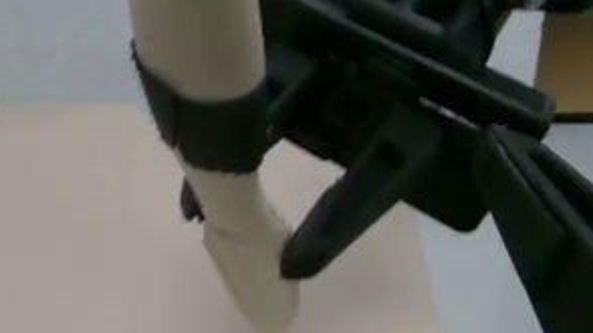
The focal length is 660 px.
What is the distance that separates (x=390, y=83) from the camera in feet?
0.74

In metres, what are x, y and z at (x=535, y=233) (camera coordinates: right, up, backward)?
(0.039, -0.011, -0.115)

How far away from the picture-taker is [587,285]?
0.329 ft

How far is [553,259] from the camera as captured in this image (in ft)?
0.36

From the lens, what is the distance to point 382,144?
0.22 meters

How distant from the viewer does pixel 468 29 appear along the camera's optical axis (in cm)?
24.3

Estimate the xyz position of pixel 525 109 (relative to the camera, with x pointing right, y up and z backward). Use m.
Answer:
(0.070, 0.017, -0.220)

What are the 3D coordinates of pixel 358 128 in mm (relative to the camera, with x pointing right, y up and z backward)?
(20, 13, -233)

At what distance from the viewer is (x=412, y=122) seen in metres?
0.22

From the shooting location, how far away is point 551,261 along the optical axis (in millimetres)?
110

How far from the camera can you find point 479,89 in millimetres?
224

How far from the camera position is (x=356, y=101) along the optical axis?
233 millimetres
